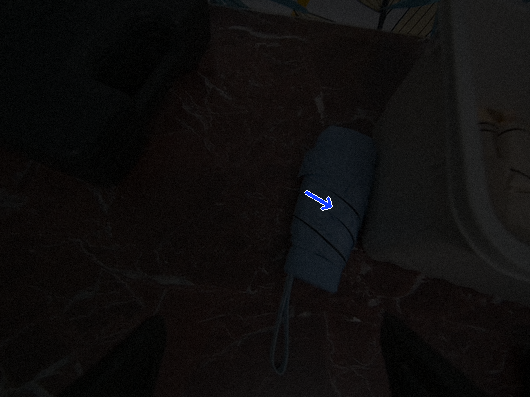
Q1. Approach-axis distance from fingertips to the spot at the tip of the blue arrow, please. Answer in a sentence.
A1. The approach depth from the fingertips to the spot at the tip of the blue arrow is about 0.127 m.

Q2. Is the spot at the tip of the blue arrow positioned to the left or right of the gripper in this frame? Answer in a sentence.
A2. Relative to the gripper, the spot at the tip of the blue arrow is on the right.

